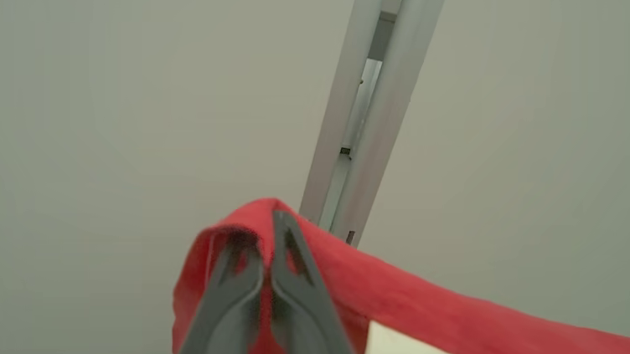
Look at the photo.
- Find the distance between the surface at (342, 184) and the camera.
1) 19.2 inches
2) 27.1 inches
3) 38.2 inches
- 1)
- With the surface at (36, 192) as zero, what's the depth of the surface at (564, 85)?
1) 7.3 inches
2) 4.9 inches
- 2)
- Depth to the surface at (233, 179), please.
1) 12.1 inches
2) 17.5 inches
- 2)
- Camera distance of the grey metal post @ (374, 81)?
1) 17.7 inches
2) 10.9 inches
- 1)
